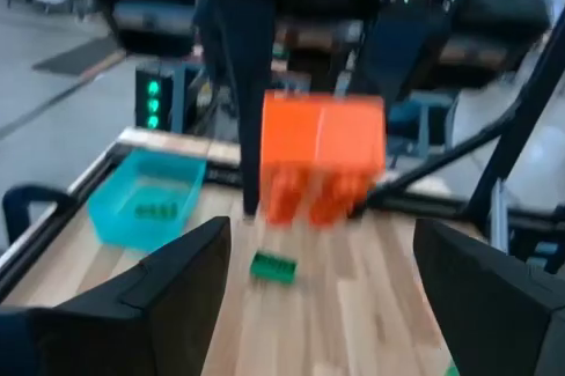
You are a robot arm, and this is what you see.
To drag a selection box from the center of the green block seen at (x=273, y=267) to the center of the orange block seen at (x=322, y=167) in top-origin pixel coordinates, would the y displacement be negative or positive?
A. positive
B. negative
Answer:
B
If the camera moved only as far as the orange block seen at (x=322, y=167) is away, would it still fall short of the green block seen at (x=273, y=267)?
A. yes
B. no
Answer:
A
